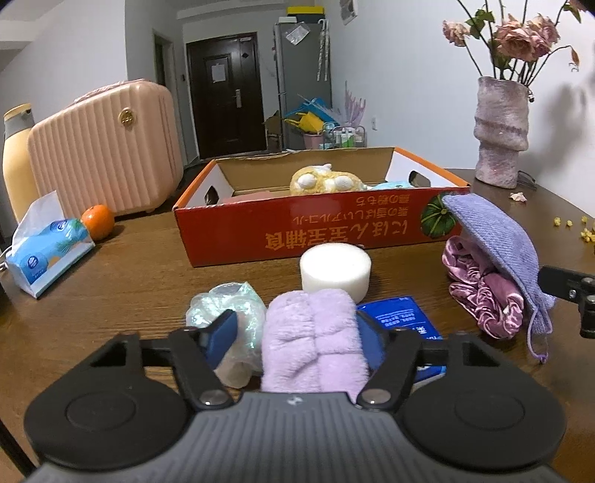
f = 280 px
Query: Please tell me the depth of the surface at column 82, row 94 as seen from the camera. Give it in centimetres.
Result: 182.7 centimetres
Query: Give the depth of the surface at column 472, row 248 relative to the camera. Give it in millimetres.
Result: 208 millimetres
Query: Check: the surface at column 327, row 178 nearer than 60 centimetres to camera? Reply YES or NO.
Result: YES
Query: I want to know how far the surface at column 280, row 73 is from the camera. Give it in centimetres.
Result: 248.5 centimetres
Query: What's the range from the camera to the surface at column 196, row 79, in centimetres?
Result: 380.7 centimetres
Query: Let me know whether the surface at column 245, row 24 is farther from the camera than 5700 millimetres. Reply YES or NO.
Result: NO
